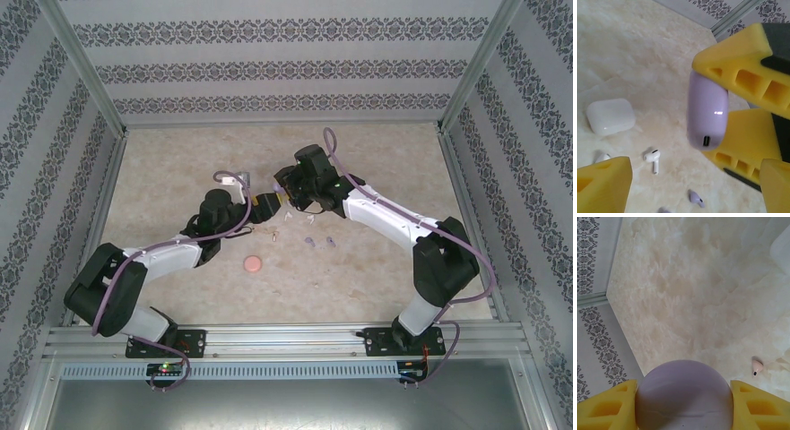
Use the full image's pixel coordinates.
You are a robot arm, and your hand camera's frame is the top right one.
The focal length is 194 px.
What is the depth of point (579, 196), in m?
0.059
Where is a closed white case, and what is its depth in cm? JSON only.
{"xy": [610, 116], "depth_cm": 23.8}
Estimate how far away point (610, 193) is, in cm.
7.3
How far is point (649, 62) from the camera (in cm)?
37.6
